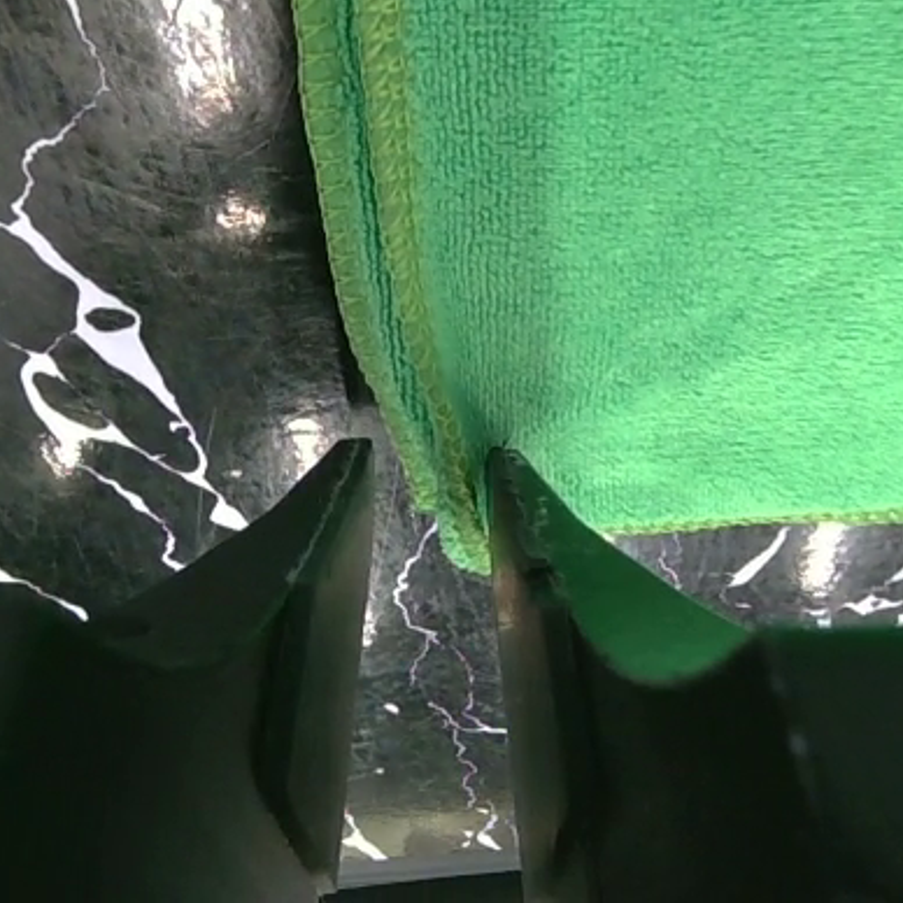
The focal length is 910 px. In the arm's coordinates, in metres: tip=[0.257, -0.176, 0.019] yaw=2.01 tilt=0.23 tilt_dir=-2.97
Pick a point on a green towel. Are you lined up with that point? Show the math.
Green towel: pixel (745, 112)
Going straight down, the gripper lands at: (428, 458)
Error right in the picture ≈ 0.041 m
Error up in the picture ≈ 0.060 m
Picture right, in the arm's axes = (cos(yaw), sin(yaw)) = (cos(2.01), sin(2.01)) = (-0.425, 0.905)
Picture up, in the arm's axes = (-sin(yaw), cos(yaw)) = (-0.905, -0.425)
Move = error right × picture right + error up × picture up = 0.041 × (-0.425, 0.905) + 0.060 × (-0.905, -0.425) = (-0.072, 0.012) m
New position = tip + move = (0.257, -0.176) + (-0.072, 0.012) = (0.185, -0.164) m
Length of the move = √((-0.072)² + 0.012²) = 0.073 m
Lined up (within 0.02 m)? 0.073 ≥ 0.02, so no
